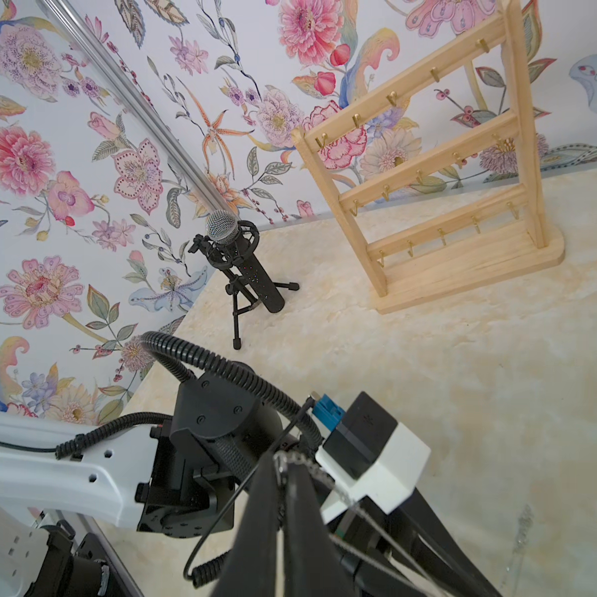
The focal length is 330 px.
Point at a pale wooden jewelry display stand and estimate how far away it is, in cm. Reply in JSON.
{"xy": [521, 247], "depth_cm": 43.7}
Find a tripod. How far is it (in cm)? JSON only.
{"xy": [223, 259], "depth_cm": 56.7}
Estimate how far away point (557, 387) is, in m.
0.334
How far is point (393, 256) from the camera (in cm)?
57.7
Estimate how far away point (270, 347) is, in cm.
62.3
